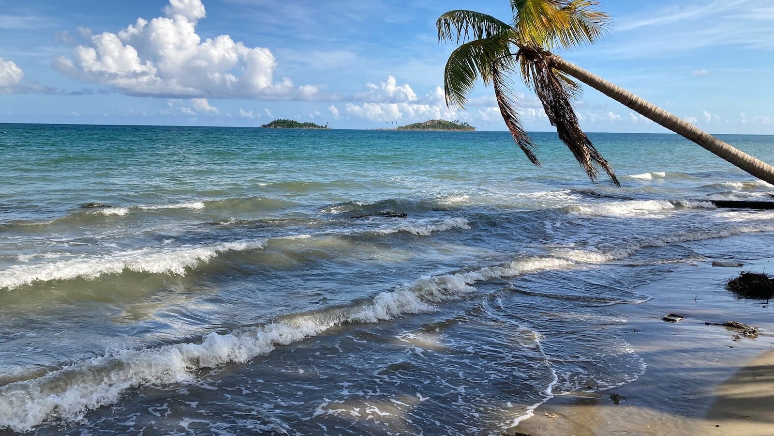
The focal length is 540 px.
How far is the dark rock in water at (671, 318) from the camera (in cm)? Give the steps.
Edge pixels: (661, 318), (684, 318)
Real size ≈ 32.5 cm
Apparent size = 684 − 661 = 23 px
Depth = focal length × real size ÷ apparent size = 540 × 32.5 ÷ 23 = 763.0 cm
